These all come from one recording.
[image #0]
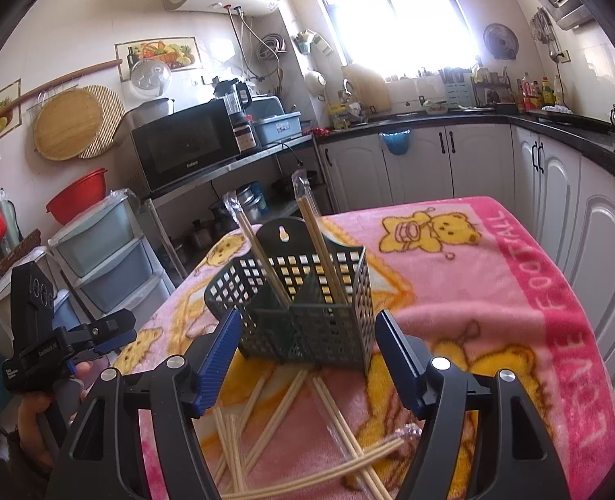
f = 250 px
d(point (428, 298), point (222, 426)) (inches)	12
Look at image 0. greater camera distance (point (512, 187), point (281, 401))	point (512, 187)
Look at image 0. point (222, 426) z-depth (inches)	8
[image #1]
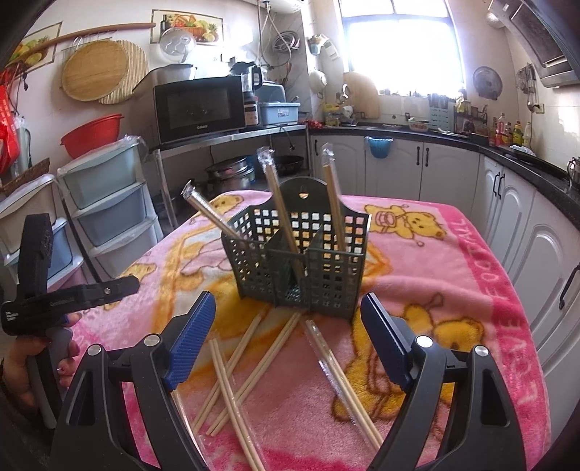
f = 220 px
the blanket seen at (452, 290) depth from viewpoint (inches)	10
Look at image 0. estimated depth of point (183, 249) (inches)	42
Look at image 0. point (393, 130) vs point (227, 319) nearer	point (227, 319)
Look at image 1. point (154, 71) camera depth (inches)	23
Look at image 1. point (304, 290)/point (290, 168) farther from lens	point (290, 168)
